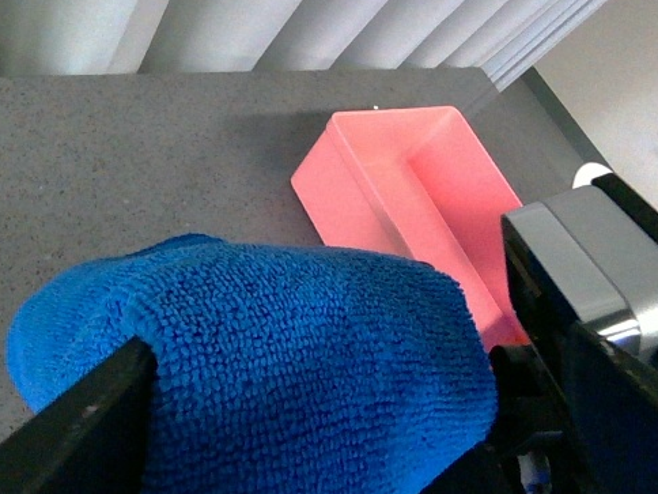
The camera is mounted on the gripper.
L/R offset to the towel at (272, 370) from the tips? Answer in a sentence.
Centering the tool tip on the towel at (272, 370) calls for a sideways translation of 0.016 m to the left.
